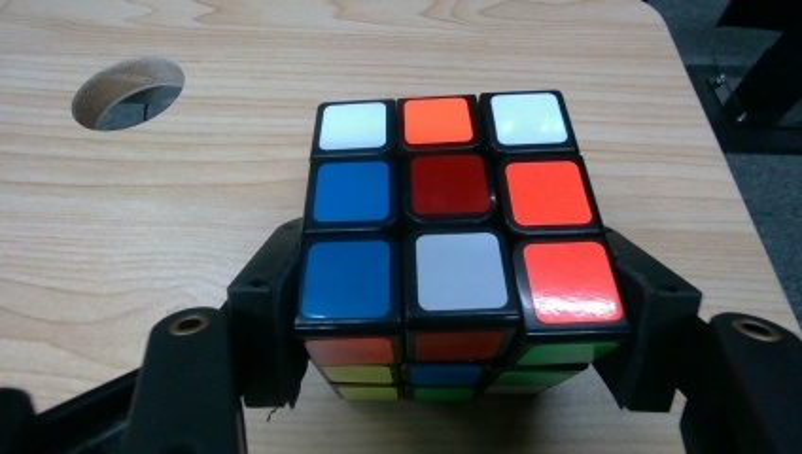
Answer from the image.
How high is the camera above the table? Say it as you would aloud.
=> one hundred twenty-one millimetres
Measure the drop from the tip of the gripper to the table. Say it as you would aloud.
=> twenty-two millimetres
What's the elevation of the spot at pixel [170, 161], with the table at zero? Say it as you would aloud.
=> zero millimetres
